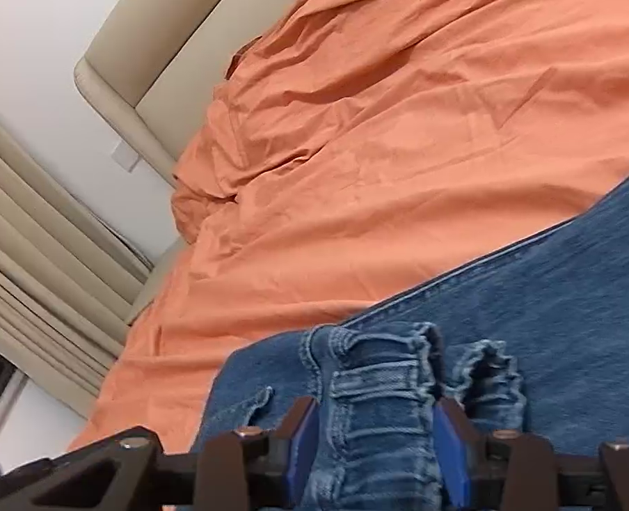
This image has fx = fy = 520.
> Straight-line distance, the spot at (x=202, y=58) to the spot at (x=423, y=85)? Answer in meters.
Best guess: 0.818 metres.
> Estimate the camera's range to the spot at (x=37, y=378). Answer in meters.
About 1.402 metres.
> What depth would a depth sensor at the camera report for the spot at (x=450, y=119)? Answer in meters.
Approximately 0.499 metres.
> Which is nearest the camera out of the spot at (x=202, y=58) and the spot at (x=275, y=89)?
Going with the spot at (x=275, y=89).
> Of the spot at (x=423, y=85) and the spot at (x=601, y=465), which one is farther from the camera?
The spot at (x=423, y=85) lies farther out.
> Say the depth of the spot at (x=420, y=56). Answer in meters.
Close to 0.701 metres.
